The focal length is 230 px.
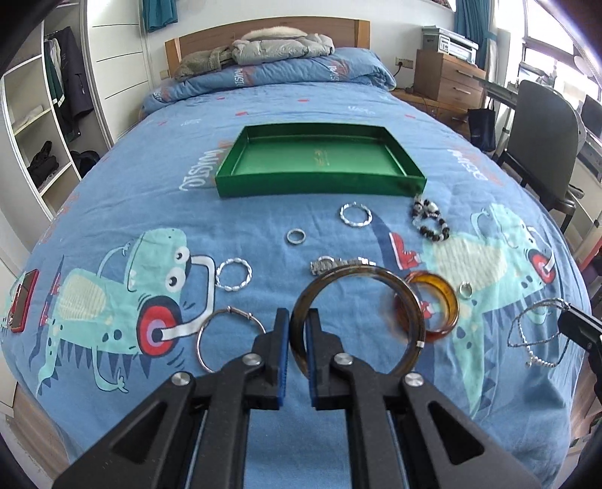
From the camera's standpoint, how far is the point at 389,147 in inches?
15.96

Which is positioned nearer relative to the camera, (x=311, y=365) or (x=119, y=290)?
(x=311, y=365)

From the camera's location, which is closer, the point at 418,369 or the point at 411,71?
the point at 418,369

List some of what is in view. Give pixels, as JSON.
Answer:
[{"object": "bangle", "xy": [358, 316]}]

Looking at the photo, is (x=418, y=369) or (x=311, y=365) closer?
(x=311, y=365)

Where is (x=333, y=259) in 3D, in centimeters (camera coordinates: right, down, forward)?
(3.7, 0.6, 24.1)

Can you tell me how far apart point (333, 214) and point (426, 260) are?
12.8 cm

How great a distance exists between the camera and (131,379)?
0.166 m

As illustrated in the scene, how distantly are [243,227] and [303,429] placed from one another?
0.231m

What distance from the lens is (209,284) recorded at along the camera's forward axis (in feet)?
0.771

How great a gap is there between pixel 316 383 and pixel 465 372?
196 mm

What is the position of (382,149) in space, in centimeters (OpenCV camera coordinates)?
(17.0, -20.9, 41.0)

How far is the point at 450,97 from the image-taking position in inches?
46.89

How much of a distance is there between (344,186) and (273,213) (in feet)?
0.338

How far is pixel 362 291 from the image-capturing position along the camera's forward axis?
0.220 m

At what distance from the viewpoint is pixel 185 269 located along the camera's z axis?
24.7cm

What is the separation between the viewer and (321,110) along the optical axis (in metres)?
0.617

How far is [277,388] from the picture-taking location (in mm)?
70
